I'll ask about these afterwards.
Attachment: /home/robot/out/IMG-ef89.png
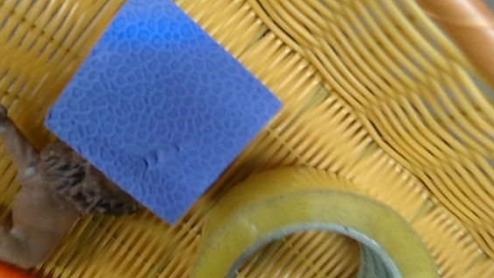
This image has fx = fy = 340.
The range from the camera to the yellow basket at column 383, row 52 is 13.3 cm.
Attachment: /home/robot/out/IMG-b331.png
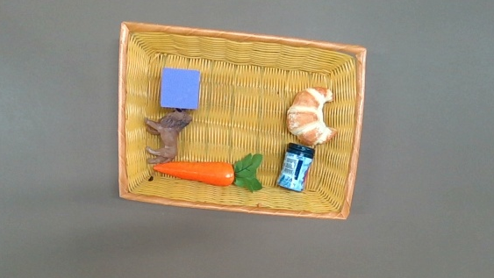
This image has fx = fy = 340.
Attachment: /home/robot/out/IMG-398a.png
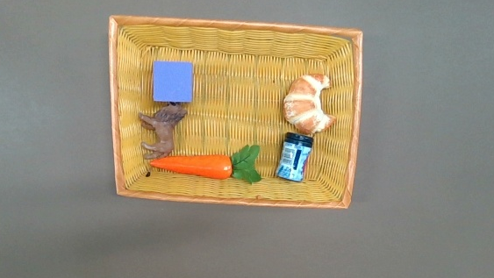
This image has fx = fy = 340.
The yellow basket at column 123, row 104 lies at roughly 54.5 cm from the camera.
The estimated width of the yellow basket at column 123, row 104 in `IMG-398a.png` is 39.1 cm.
